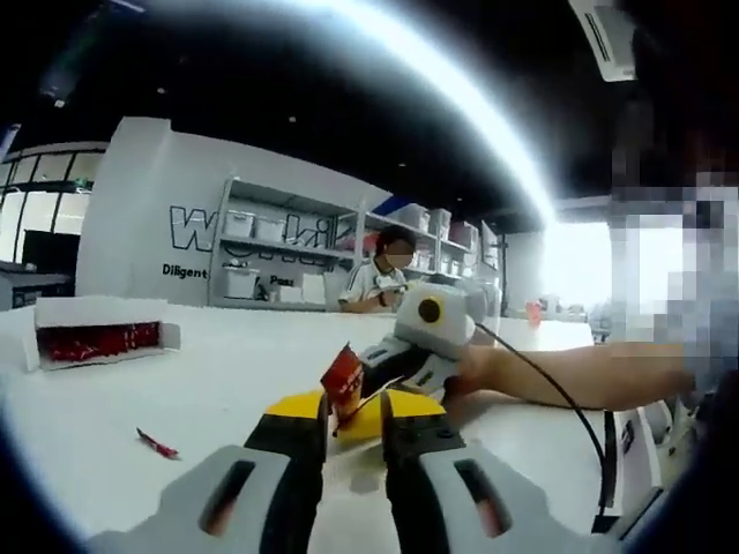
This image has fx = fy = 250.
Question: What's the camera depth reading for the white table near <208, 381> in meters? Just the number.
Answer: 0.27

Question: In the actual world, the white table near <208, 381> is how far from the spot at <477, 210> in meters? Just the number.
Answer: 5.20

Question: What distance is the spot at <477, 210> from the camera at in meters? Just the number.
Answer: 4.51

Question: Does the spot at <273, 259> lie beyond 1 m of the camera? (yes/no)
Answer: yes

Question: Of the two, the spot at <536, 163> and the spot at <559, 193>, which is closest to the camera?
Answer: spot at <536, 163>

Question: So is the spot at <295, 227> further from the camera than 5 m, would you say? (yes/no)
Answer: no

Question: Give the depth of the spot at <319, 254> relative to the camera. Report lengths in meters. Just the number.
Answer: 2.74

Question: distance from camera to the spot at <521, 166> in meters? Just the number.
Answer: 2.70

